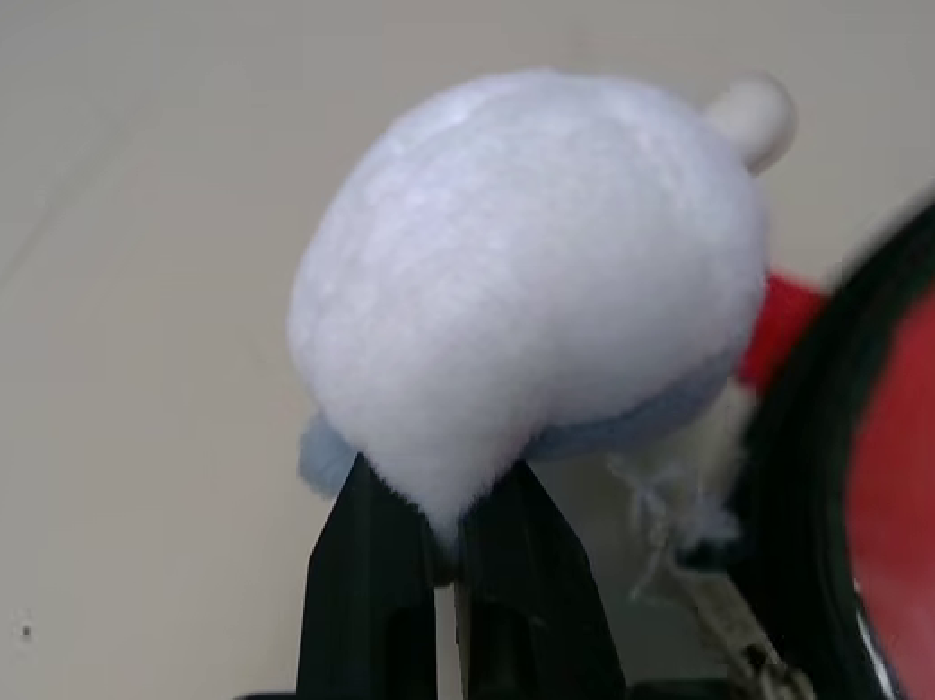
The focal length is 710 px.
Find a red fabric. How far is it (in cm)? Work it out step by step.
Pixel: (795, 302)
Edges: (748, 386), (800, 283)
Size in pixels = sqrt((800 - 748)**2 + (386 - 283)**2) = 115 px
Real size ~ 2.7 cm
Distance from the camera = focal length * real size / size in pixels = 710 * 2.7 / 115 = 16.7 cm
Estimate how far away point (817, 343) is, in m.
0.153
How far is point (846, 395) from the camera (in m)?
0.142
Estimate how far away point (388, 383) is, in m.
0.094
